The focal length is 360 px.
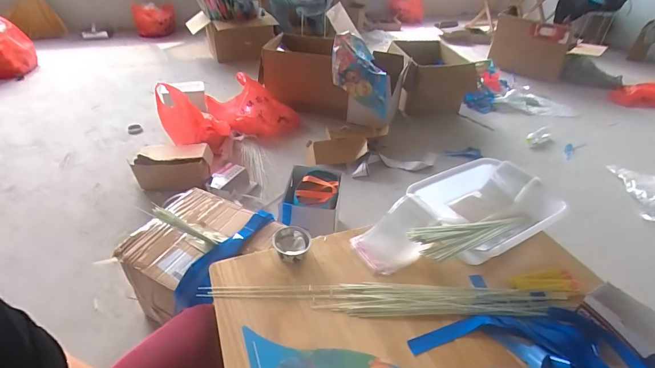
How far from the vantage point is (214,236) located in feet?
3.608

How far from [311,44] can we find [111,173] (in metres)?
1.416

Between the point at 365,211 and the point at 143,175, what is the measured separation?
1109 mm

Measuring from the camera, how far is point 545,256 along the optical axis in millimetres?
832

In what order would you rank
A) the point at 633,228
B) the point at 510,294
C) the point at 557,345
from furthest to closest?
the point at 633,228, the point at 510,294, the point at 557,345

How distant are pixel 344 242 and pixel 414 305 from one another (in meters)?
0.210

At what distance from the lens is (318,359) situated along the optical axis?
604mm

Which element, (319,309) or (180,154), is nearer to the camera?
(319,309)

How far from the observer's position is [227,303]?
686 millimetres

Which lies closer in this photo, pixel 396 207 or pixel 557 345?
pixel 557 345

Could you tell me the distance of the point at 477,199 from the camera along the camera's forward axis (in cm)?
97.2

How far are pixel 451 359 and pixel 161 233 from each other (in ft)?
2.928

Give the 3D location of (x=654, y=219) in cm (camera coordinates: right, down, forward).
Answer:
(158.3, 17.3, 173.0)

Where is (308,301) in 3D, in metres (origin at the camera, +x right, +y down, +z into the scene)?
(-0.037, 0.228, 0.695)

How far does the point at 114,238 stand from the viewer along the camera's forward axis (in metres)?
1.564

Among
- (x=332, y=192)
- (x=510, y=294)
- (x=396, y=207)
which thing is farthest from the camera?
(x=332, y=192)

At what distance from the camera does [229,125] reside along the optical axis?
226.8cm

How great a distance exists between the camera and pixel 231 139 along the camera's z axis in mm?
2186

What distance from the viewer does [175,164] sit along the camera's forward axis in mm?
1750

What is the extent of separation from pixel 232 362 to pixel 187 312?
165 mm

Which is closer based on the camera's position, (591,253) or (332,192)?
(332,192)

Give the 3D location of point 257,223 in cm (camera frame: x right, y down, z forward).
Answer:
(-22.1, 12.4, 112.1)

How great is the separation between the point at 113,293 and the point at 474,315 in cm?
130.5
